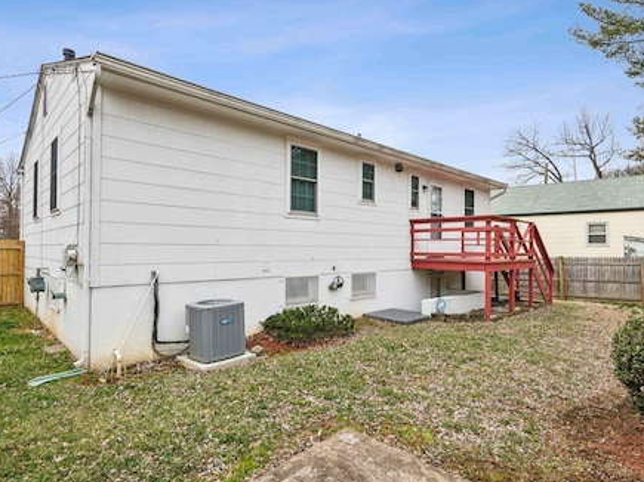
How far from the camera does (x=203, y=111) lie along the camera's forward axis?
6.24 meters

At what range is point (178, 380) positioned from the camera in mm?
4690

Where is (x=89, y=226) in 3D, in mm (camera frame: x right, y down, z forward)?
(-3050, -182, 5050)

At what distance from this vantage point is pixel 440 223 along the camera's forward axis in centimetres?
1135

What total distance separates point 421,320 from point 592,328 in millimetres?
3416

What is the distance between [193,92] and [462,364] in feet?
17.8

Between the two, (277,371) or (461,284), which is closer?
(277,371)

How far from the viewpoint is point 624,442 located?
3.25m

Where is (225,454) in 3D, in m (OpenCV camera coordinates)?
(-0.73, 1.62, 2.90)

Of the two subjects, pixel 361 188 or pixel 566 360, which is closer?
pixel 566 360

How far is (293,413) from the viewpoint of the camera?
3635mm

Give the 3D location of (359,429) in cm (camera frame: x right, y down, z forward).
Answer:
(32, 163, 333)

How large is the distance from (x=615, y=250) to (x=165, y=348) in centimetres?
1933

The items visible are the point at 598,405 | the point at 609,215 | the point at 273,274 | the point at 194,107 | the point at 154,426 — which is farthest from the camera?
the point at 609,215

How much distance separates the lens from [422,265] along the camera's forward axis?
10.4 meters

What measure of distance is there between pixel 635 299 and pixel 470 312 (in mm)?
6702

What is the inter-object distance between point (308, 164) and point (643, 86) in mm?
14979

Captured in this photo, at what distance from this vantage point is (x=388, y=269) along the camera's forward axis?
32.4 feet

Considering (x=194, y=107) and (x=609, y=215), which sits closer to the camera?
(x=194, y=107)

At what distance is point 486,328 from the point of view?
768 cm

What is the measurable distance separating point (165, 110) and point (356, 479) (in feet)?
17.9

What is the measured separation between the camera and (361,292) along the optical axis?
9.21m

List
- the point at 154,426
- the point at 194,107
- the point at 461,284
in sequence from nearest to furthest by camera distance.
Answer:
1. the point at 154,426
2. the point at 194,107
3. the point at 461,284
